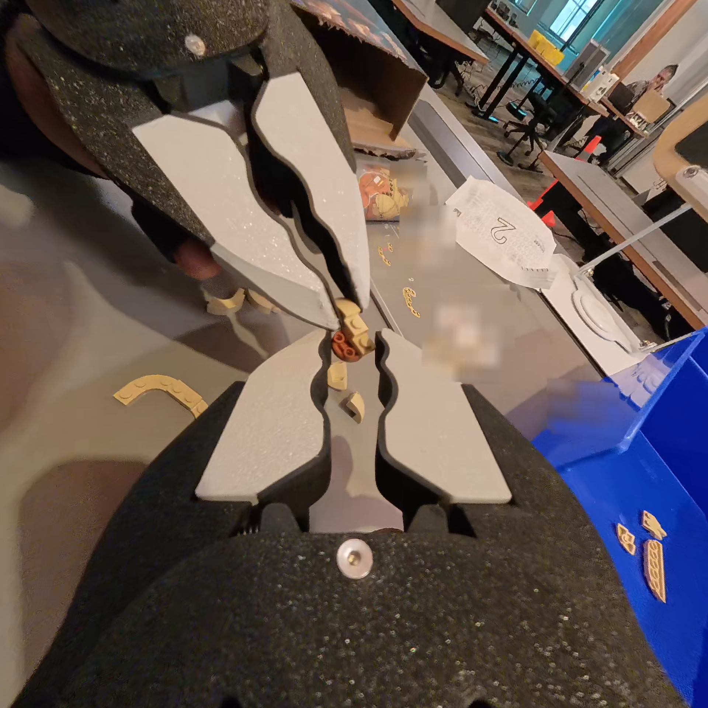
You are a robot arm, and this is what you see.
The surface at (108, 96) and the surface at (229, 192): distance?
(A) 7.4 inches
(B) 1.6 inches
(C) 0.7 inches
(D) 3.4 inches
(B)
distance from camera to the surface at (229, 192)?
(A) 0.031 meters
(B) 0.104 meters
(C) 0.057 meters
(B)
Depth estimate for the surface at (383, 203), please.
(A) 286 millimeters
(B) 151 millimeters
(A)
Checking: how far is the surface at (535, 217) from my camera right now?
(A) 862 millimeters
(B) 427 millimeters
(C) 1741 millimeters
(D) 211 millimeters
(B)
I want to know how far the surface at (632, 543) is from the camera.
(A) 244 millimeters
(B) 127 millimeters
(A)
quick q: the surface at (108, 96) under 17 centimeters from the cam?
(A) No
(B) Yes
(B)
